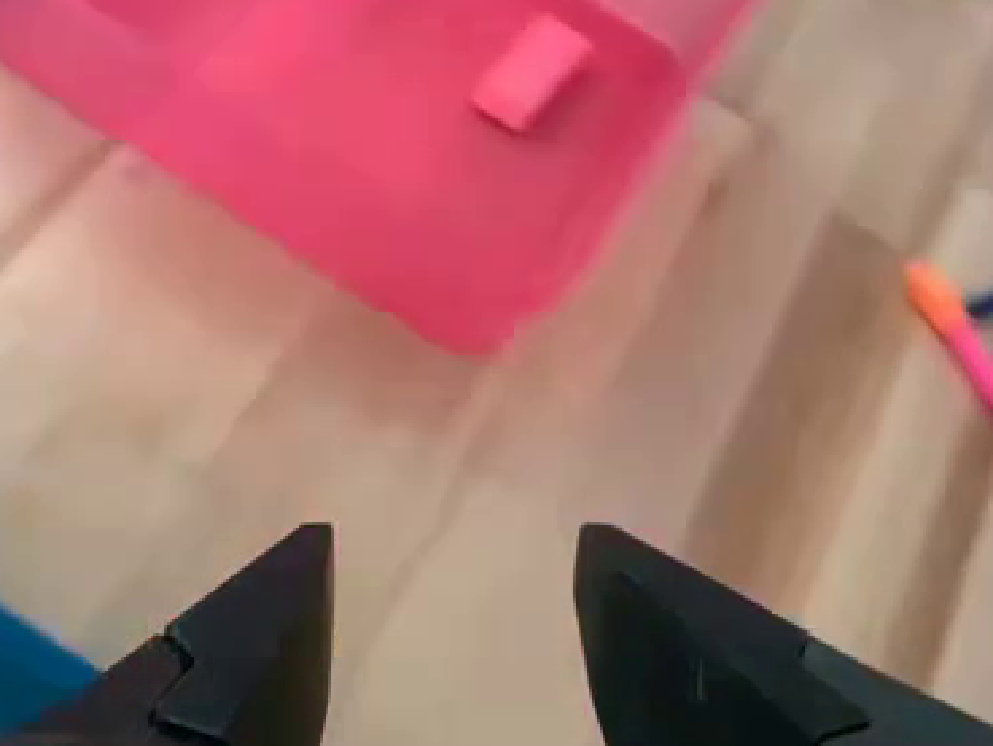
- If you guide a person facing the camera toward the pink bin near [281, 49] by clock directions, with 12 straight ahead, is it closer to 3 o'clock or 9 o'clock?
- 3 o'clock.
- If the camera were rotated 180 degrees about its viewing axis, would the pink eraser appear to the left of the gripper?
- Yes.
